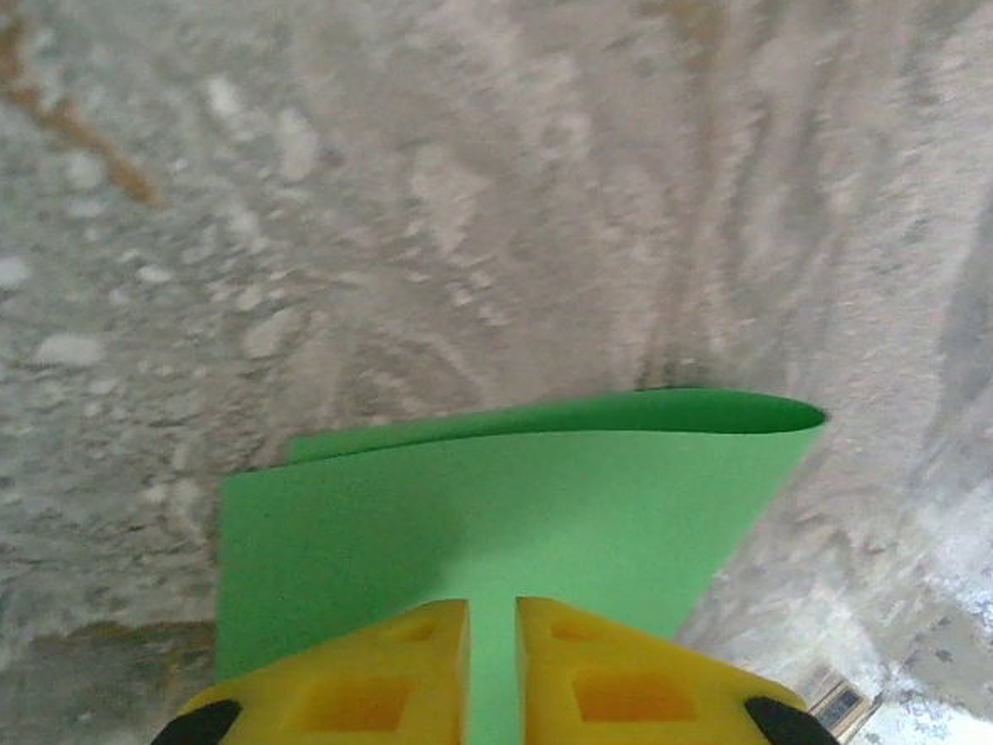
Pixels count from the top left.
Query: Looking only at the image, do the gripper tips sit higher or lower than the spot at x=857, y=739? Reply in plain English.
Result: In the image, the gripper tips appear higher than the spot at x=857, y=739.
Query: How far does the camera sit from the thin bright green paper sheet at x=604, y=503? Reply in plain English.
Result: In camera coordinates, the thin bright green paper sheet has a depth of 4.2 in.
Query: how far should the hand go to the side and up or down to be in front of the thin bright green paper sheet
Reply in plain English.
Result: Aiming the tool tip at the thin bright green paper sheet without moving forward requires 0.7 in right and 0.3 in up.
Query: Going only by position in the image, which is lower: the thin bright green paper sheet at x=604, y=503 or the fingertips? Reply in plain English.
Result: In the image, the fingertips appear lower than the thin bright green paper sheet at x=604, y=503.
